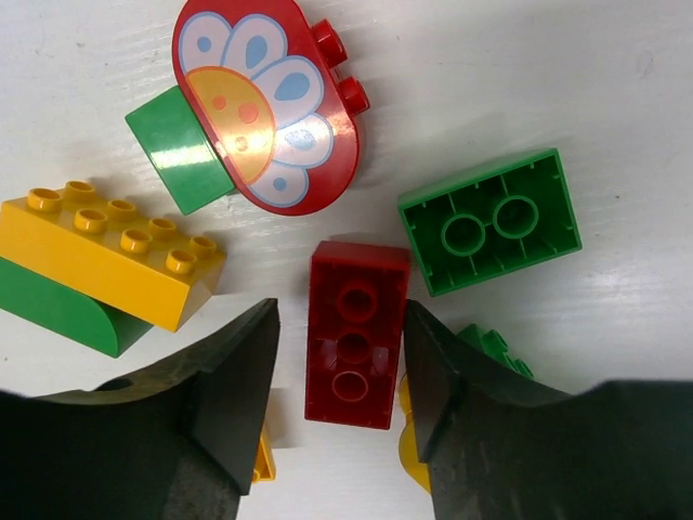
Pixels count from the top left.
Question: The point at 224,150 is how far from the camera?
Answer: 117 mm

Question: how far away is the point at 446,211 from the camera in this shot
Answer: 132 mm

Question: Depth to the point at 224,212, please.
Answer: 155 mm

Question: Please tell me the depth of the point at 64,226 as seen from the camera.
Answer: 131 mm

